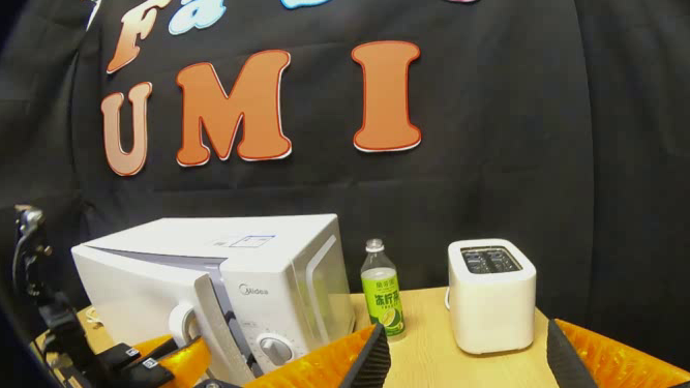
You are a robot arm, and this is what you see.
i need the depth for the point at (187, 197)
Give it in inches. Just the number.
32.9
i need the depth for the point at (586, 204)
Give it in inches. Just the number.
27.2
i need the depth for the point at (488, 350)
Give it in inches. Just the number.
15.5
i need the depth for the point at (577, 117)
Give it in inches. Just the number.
26.5
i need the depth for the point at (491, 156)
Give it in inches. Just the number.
28.3
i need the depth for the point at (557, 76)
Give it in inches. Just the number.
26.5
